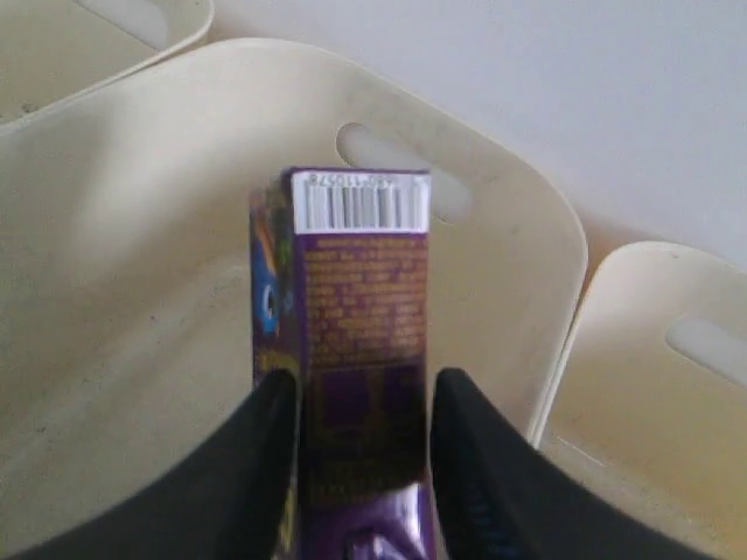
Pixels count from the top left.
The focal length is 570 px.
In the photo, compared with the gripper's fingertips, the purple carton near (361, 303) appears higher.
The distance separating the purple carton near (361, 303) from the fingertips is 2.7 cm.
